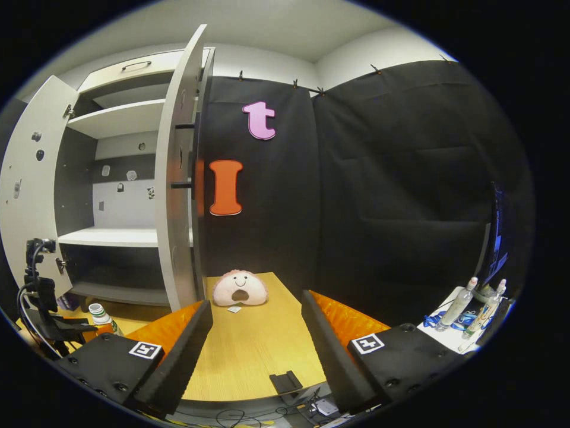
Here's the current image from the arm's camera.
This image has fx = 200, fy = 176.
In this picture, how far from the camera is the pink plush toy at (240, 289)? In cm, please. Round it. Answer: 64
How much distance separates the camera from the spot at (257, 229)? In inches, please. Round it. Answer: 38
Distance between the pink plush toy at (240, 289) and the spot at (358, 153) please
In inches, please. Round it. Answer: 37
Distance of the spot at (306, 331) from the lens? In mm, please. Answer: 502
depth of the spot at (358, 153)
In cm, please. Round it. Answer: 94
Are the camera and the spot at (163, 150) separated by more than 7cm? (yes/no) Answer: yes
